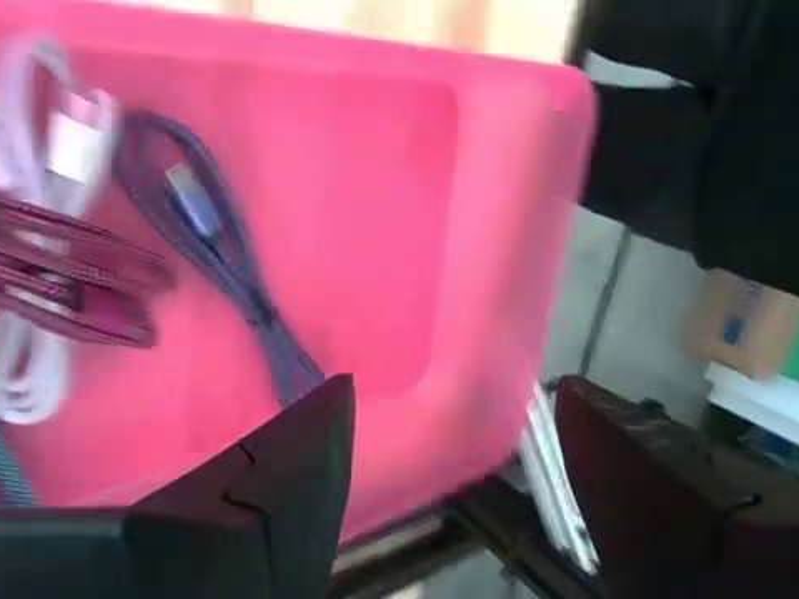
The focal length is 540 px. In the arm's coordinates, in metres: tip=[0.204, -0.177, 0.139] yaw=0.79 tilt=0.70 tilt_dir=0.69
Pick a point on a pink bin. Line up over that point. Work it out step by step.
Pink bin: pixel (401, 150)
Spot straight below the gripper: (208, 247)
Offset right in the image ≈ 0.094 m
Offset up in the image ≈ 0.027 m
Image right, in the arm's axes = (cos(yaw), sin(yaw)) = (cos(0.79), sin(0.79)) = (0.704, 0.710)
Image up, in the arm's axes = (-sin(yaw), cos(yaw)) = (-0.710, 0.704)
Move = offset right * image right + offset up * image up = 0.094 * (0.704, 0.710) + 0.027 * (-0.710, 0.704) = (0.047, 0.086) m
Goal = tip + move = (0.204, -0.177) + (0.047, 0.086) = (0.251, -0.091) m
Distance to move = sqrt(0.047^2 + 0.086^2) = 0.098 m
Lined up before the move (within 0.02 m)? 0.098 >= 0.02, so no
